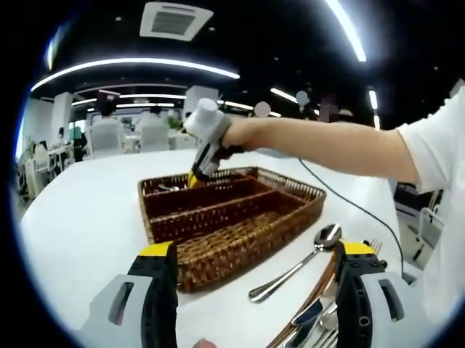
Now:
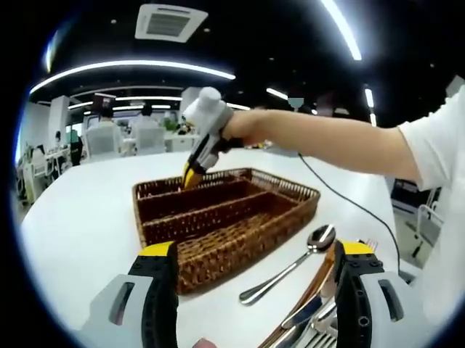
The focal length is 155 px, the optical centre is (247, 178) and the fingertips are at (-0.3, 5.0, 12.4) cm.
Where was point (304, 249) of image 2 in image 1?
[311, 247]
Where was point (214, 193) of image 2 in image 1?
[221, 191]
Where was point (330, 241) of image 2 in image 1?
[336, 241]
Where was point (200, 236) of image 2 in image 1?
[207, 234]
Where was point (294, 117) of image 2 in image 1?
[292, 123]
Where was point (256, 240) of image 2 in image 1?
[265, 237]
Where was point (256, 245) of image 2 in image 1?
[265, 243]
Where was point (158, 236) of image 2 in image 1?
[165, 233]
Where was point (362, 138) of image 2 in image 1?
[360, 141]
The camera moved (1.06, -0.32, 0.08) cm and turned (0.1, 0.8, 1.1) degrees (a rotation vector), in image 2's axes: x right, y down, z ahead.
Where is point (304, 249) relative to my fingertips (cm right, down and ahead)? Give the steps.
Same point in image 1: (311, 247)
Lens distortion: too large to triangulate
Estimated depth ≈ 21.3 cm
Right of the camera ≈ 9.0 cm
Down from the camera ≈ 11.0 cm
From the fingertips = (right, down, depth) - fingertips = (9.0, 11.0, 21.3) - (-0.3, 5.0, 12.4) = (9.3, 6.0, 8.9) cm
Between the fingers? no
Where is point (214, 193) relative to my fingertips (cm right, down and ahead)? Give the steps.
Same point in image 1: (221, 191)
Lens distortion: small
With the camera's turn undone = (221, 191) rotated by (-0.1, -0.8, -1.1) degrees = (219, 192)
Parallax in x = 219 - 214 = 5 px, too small to triangulate
Estimated depth ≈ 32.2 cm
Right of the camera ≈ -7.0 cm
Down from the camera ≈ 3.2 cm
From the fingertips = (right, down, depth) - fingertips = (-7.0, 3.2, 32.2) - (-0.3, 5.0, 12.4) = (-6.7, -1.8, 19.8) cm
Between the fingers? no
